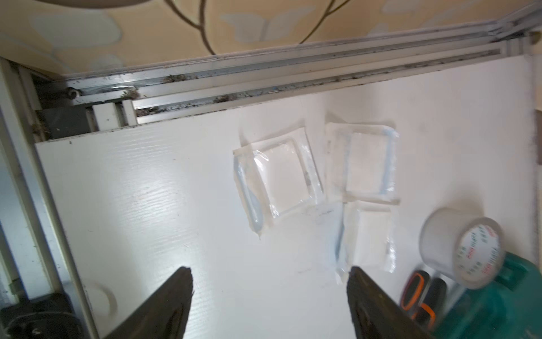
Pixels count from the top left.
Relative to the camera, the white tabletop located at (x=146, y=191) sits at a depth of 8.3in.
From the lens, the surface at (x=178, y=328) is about 3.2in away.
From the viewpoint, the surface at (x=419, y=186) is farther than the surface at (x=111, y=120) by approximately 2.9in.
